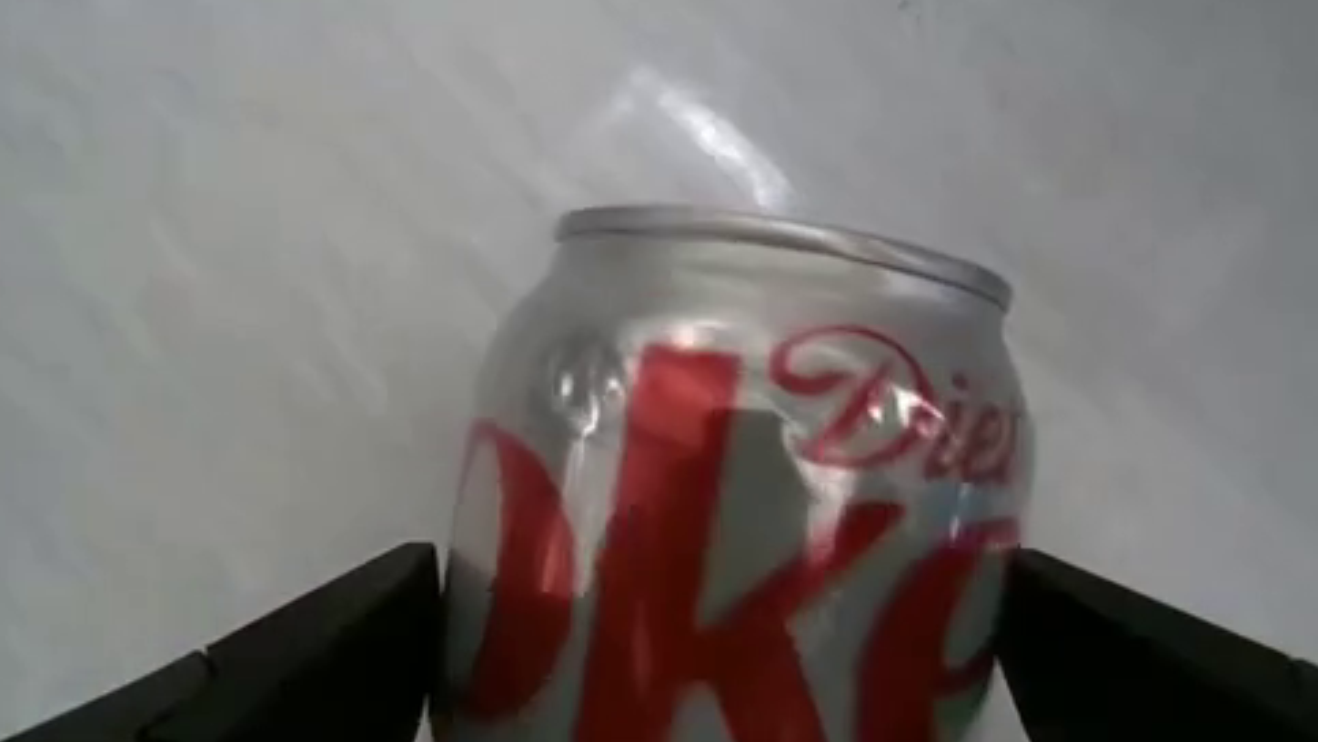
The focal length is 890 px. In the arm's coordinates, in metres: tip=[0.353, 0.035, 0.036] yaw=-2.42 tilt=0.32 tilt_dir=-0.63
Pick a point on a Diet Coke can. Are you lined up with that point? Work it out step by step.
Diet Coke can: pixel (751, 459)
Going straight down, the gripper lands at: (721, 581)
Error right in the image ≈ 0.002 m
Error up in the image ≈ 0.017 m
Image right, in the arm's axes = (cos(yaw), sin(yaw)) = (cos(-2.42), sin(-2.42)) = (-0.751, -0.661)
Image up, in the arm's axes = (-sin(yaw), cos(yaw)) = (0.661, -0.751)
Move = error right * image right + error up * image up = 0.002 * (-0.751, -0.661) + 0.017 * (0.661, -0.751) = (0.010, -0.014) m
New position = tip + move = (0.353, 0.035) + (0.010, -0.014) = (0.363, 0.021) m
Distance to move = sqrt(0.010^2 + (-0.014)^2) = 0.017 m
Lined up (within 0.02 m)? 0.017 < 0.02, so yes
